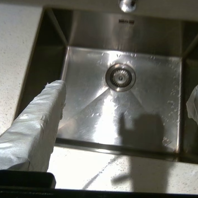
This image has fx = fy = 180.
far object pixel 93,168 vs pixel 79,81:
pixel 79,81
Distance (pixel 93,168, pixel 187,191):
21.9cm
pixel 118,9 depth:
56.1cm
